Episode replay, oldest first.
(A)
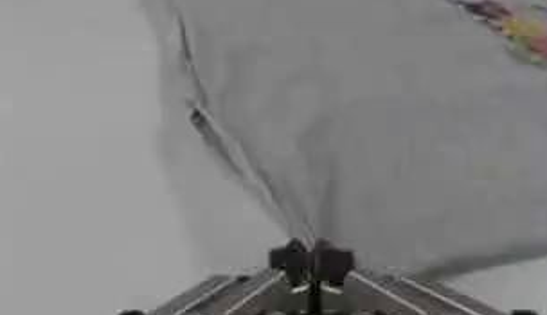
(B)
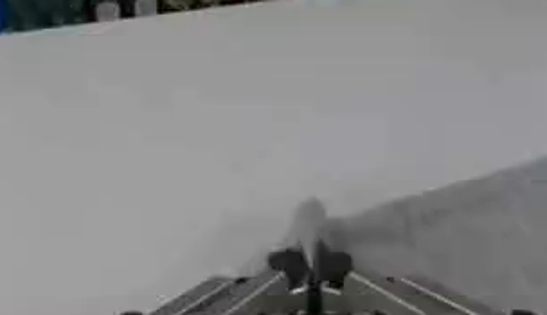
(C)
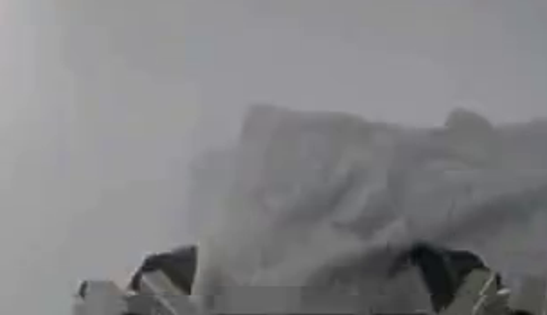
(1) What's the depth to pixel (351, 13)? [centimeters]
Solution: 43.6
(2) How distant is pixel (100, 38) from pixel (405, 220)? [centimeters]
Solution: 22.7
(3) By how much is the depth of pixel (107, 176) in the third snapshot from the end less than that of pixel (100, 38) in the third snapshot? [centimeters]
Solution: 13.5
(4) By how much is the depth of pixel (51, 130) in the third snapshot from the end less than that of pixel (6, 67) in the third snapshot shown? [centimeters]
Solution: 8.5
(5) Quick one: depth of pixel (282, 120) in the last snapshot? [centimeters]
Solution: 31.6
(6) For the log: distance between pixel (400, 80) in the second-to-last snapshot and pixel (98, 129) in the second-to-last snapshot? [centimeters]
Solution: 17.5
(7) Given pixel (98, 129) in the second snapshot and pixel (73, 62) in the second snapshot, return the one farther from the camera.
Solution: pixel (73, 62) in the second snapshot
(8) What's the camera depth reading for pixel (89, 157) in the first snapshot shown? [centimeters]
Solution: 24.6
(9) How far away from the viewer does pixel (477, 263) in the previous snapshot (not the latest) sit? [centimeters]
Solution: 23.8
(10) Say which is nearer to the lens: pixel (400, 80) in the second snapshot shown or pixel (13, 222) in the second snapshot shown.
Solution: pixel (13, 222) in the second snapshot shown
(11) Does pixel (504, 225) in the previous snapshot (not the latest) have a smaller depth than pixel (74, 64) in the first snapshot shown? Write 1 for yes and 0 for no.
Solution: 1
